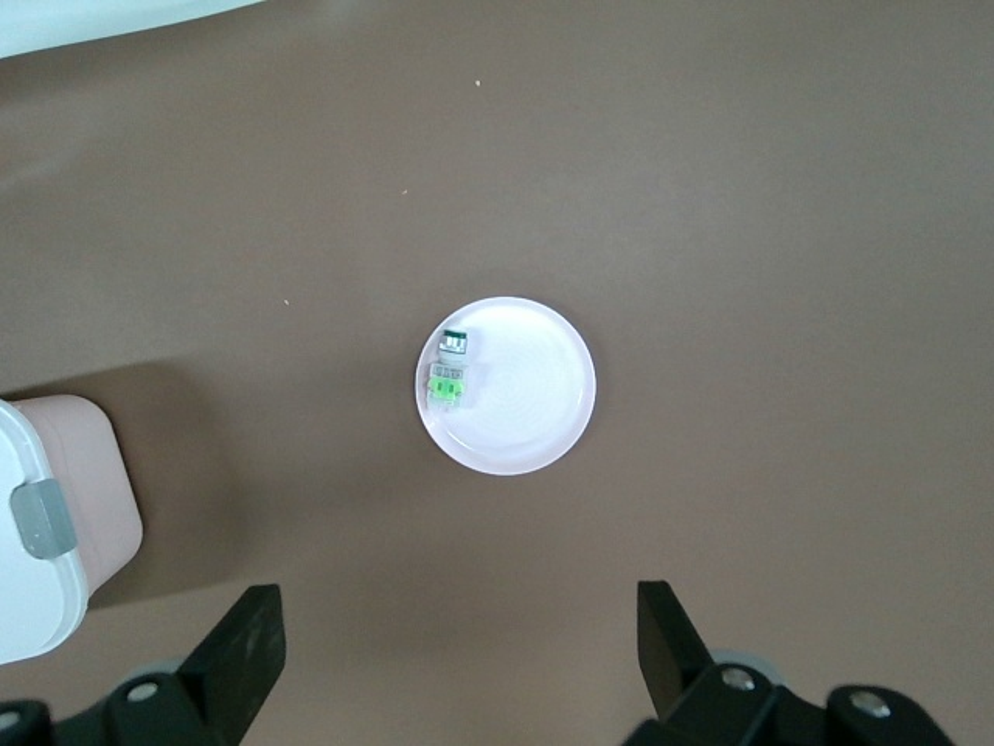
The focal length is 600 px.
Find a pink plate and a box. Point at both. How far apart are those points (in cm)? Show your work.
Pink plate: at (535, 389), depth ~ 63.4 cm
Box: at (45, 536), depth ~ 49.9 cm
Gap across the image ~ 43.5 cm
Depth gap = 63.4 - 49.9 = 13.5 cm
Distance = sqrt(gap across the image**2 + depth gap**2) = sqrt(43.5**2 + 13.5**2) = 45.5 cm
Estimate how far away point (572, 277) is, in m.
0.62
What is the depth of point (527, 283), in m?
0.62
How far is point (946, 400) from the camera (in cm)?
62.9
